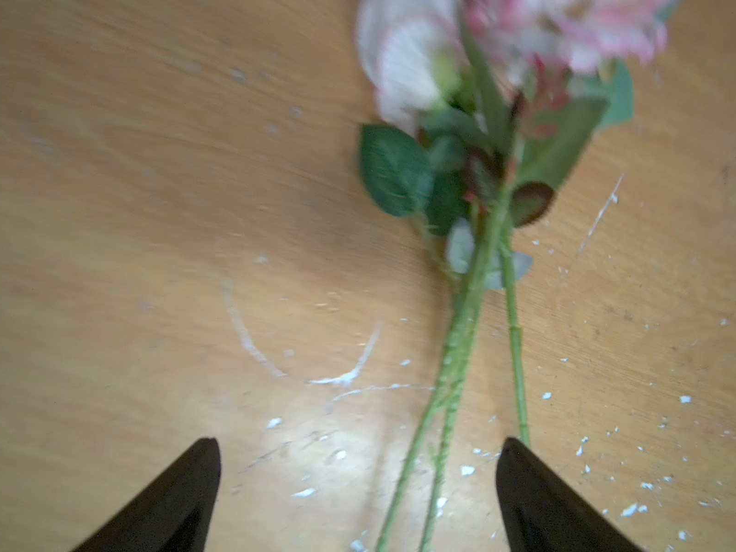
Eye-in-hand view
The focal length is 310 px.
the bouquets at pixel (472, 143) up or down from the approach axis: up
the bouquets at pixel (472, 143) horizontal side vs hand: right
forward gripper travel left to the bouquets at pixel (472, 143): 0.113 m
